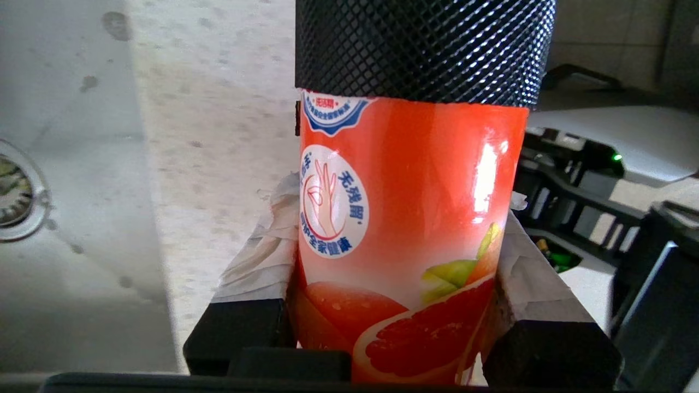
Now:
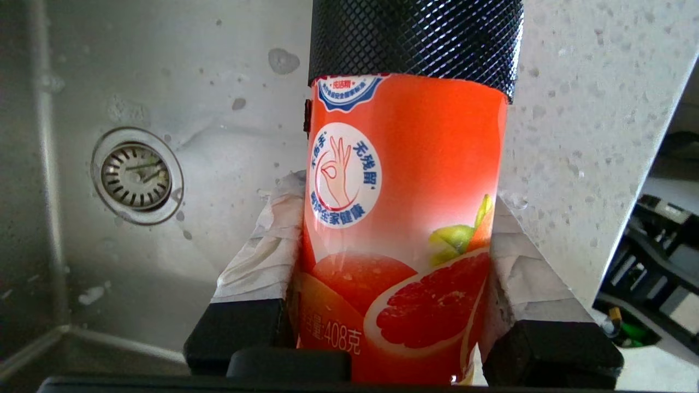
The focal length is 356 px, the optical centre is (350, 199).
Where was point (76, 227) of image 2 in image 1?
out of view
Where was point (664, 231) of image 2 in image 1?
[571, 162]
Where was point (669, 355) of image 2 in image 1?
[591, 272]
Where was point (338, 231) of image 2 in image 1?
moved
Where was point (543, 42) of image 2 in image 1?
out of view
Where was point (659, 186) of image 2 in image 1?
[554, 119]
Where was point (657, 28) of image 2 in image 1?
out of view
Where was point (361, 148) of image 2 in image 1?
moved
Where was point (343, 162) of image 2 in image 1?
moved
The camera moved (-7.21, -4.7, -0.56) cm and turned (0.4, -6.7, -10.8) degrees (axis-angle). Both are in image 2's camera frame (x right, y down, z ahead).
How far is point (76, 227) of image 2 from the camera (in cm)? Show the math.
Match in image 1: out of view, so can't triangulate
Estimated depth ~ 44.0 cm
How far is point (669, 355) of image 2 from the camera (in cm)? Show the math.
Match in image 1: (591, 272)
Lens distortion: small
Without the rotation = (591, 272) rotated by (-0.4, 6.7, 10.8) degrees = (637, 333)
Disparity in x = 637 - 669 = -32 px
Pixels from centre = 637 - 350 = 287 px
Depth = (focal length * move right - pixels from centre * move ahead) / disparity = (356 * (-7.21) - 287 * (-0.56)) / (-32) = (-2566.76 - (-160.72)) / (-32) = -2406.04 / (-32) = 75.2 cm
